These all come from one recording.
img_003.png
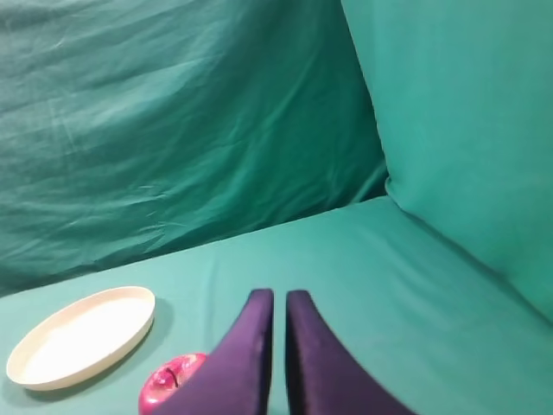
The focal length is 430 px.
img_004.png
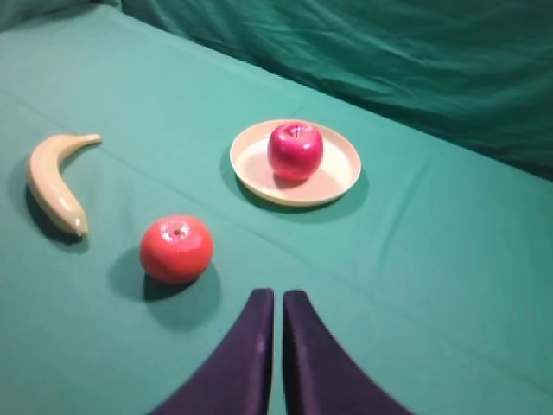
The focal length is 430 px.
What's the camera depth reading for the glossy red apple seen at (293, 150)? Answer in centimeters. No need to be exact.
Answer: 55
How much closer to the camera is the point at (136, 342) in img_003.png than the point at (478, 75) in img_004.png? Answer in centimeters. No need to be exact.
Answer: 15
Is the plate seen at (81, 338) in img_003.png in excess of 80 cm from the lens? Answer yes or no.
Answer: No
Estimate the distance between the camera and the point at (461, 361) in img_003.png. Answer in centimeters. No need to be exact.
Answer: 35
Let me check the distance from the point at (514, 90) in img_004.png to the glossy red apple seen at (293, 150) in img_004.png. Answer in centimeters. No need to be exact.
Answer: 37
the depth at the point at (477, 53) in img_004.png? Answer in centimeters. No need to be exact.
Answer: 65
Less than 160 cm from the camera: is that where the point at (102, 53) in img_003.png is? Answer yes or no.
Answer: Yes
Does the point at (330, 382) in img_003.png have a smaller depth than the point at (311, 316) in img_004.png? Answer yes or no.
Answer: Yes
